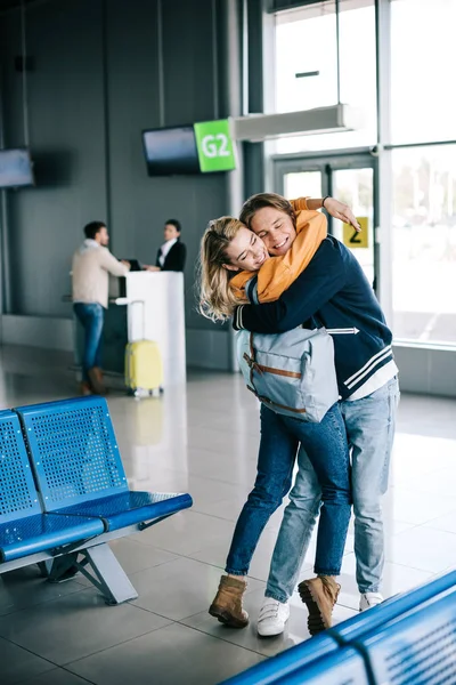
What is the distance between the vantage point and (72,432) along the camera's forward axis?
384 cm

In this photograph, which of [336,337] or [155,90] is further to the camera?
[155,90]

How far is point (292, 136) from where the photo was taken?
9617 mm

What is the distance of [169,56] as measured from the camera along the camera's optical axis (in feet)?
37.2

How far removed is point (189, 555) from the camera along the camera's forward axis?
14.1 feet

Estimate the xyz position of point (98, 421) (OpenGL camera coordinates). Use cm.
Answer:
(-55, -34, -394)

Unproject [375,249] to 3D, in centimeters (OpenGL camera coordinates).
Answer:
(154, 97, -960)

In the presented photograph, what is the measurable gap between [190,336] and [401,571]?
756 cm

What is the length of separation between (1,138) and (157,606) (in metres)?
12.1

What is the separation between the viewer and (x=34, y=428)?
12.2ft

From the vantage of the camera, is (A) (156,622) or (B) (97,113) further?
(B) (97,113)

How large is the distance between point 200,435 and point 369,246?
357 cm

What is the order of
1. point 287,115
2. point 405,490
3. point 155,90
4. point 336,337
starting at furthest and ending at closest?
1. point 155,90
2. point 287,115
3. point 405,490
4. point 336,337

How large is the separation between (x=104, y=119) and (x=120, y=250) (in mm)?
1803

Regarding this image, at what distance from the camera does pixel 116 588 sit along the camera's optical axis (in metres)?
3.73

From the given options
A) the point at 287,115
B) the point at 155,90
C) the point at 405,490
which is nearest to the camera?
the point at 405,490

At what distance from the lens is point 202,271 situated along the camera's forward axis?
3.14 meters

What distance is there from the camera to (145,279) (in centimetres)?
931

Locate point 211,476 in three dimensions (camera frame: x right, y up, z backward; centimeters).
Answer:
(-10, -84, -578)

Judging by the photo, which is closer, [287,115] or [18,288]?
[287,115]

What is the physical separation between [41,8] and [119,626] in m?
11.8

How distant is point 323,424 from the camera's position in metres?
3.05

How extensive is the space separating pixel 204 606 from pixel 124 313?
5939 millimetres
